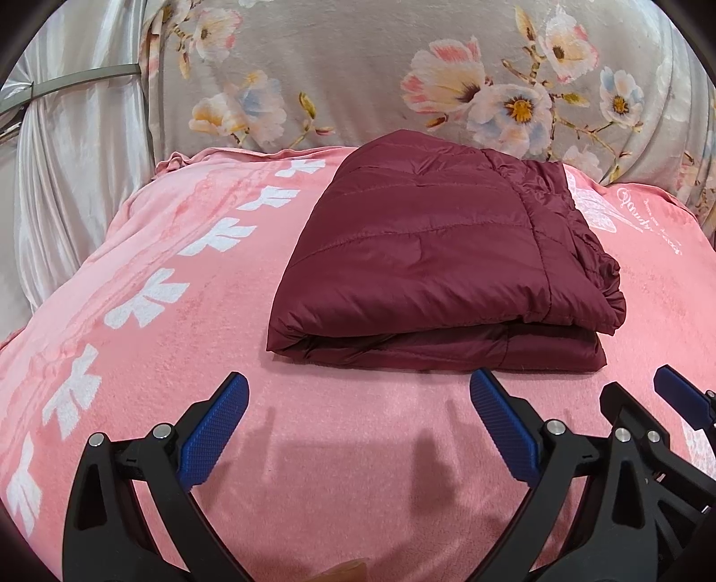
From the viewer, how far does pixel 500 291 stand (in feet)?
0.405

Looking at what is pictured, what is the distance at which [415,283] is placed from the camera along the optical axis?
0.133 meters

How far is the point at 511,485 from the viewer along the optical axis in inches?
3.81

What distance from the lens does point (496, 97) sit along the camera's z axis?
1.350 ft

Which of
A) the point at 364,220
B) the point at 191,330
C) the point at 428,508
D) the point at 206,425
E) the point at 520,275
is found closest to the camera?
the point at 206,425

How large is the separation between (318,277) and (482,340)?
9.7 centimetres

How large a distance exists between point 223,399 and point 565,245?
0.205m

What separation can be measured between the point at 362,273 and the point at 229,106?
666 mm

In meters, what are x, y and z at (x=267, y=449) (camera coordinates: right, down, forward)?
(-0.049, 0.086, 0.127)

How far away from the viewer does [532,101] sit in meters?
0.389

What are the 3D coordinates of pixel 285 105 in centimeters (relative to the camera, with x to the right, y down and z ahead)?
(-16.7, -42.8, 51.4)

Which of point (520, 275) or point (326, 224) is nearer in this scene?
point (520, 275)

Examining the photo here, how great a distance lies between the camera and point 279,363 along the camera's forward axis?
0.572ft

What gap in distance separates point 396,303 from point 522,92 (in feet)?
1.915

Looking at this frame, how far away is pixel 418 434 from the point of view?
13.0cm

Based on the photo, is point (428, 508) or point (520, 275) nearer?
point (428, 508)

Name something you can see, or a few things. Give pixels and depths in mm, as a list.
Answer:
- pink blanket (336,447): 128 mm
- puffy dark red jacket (442,259): 137 mm

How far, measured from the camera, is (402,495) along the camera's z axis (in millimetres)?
104
